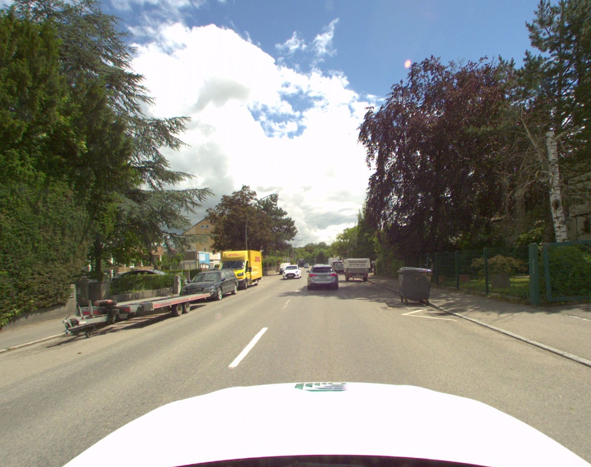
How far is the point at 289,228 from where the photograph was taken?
5100 centimetres

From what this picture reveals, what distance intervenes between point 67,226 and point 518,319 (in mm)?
13453

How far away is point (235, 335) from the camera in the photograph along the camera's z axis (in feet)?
22.3

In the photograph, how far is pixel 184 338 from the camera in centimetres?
684

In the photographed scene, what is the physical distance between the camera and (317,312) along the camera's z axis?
9.65m

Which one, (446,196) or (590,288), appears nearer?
(590,288)

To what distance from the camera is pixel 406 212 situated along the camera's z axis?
1873 centimetres

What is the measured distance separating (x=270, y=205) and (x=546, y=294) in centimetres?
4420

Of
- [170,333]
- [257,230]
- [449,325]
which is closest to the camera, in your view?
[449,325]

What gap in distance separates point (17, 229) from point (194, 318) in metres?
5.29

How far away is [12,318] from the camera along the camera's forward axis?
31.0 ft

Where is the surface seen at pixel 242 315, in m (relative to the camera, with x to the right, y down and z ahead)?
(-1.58, 2.46, 9.58)

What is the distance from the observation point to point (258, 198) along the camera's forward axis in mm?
45561

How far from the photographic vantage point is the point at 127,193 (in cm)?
1557

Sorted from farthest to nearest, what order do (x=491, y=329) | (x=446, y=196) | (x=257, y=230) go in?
(x=257, y=230)
(x=446, y=196)
(x=491, y=329)

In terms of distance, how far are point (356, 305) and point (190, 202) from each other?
10.6m

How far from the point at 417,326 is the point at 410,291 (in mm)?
3846

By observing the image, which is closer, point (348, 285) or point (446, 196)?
point (446, 196)

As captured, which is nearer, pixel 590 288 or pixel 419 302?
pixel 590 288

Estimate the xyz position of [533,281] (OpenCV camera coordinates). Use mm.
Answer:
(6703, 1311, 8407)

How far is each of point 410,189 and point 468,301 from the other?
9.13 meters

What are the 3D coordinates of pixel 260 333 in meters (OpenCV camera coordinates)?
(-0.75, 2.18, 6.91)

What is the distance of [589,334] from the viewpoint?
5.39 m
